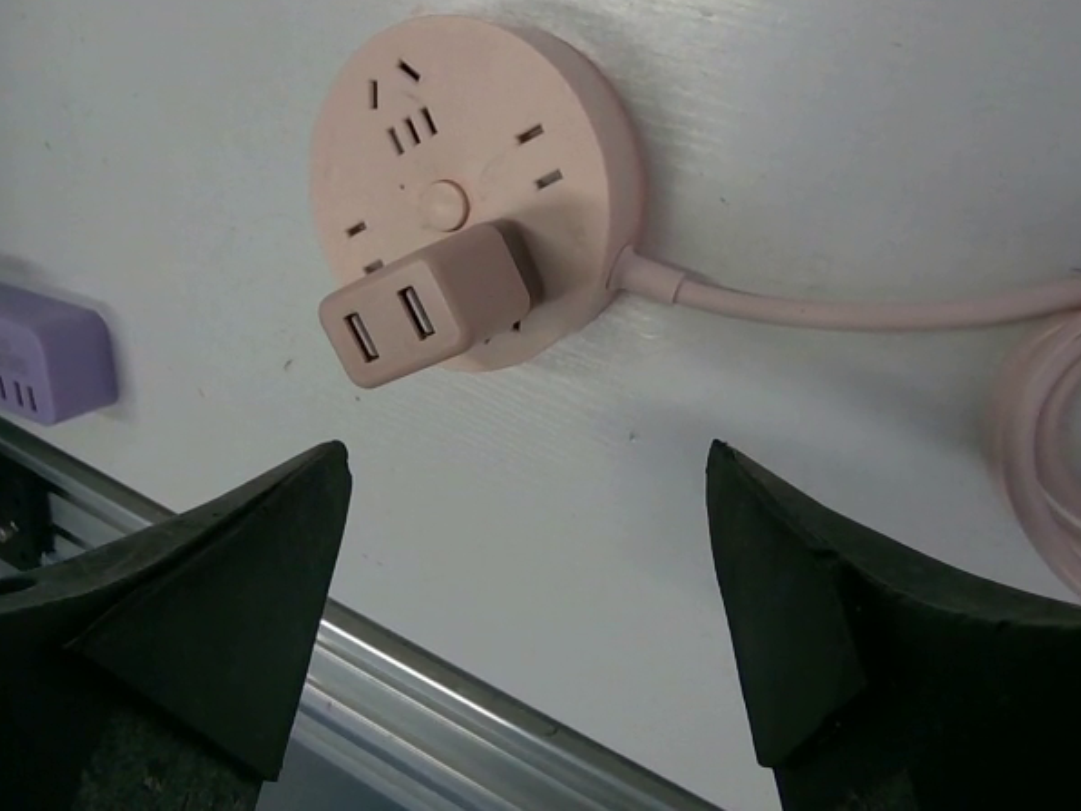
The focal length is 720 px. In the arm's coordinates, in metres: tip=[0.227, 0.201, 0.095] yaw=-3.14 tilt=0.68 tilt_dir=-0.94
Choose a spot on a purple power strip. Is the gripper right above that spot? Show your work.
Purple power strip: at (40, 365)
Going straight down, the gripper lands at: (652, 348)
Error right in the image ≈ -0.267 m
Error up in the image ≈ -0.035 m
Image right, in the arm's axes = (cos(yaw), sin(yaw)) = (cos(-3.14), sin(-3.14)) = (-1.000, -0.002)
Image up, in the arm's axes = (-sin(yaw), cos(yaw)) = (0.002, -1.000)
Move = error right × image right + error up × image up = -0.267 × (-1.000, -0.002) + (-0.035) × (0.002, -1.000) = (0.267, 0.036) m
Target = tip + move = (0.227, 0.201) + (0.267, 0.036) = (0.494, 0.237) m
Length of the move = √(0.267² + 0.036²) = 0.269 m
Lined up (within 0.02 m)? 0.269 ≥ 0.02, so no
